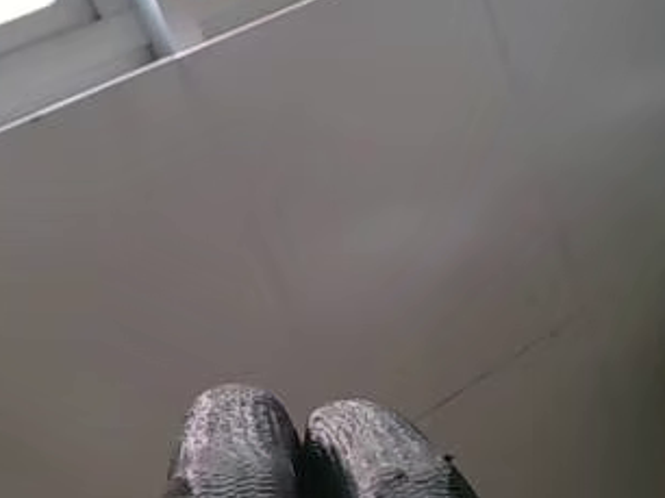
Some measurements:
Estimate how far from the lens point (431, 481) is.

The camera is 7cm from point (431, 481).

Let me know the depth of point (116, 235).

Its depth is about 44cm.

Estimate how far point (387, 14) lies from point (170, 159) in the physical scene.

16cm

Quick one: depth of point (170, 159)?

Its depth is about 46cm.

is the camera less than 20cm away from point (107, 185)

no

Give me the direct distance from point (431, 481) to point (107, 185).

Around 39cm, point to point.

How far into the scene is point (353, 181), counting from the camera?

About 51cm.

Compute the depth of point (387, 14) in camera coordinates.

Point (387, 14) sits about 53cm away.

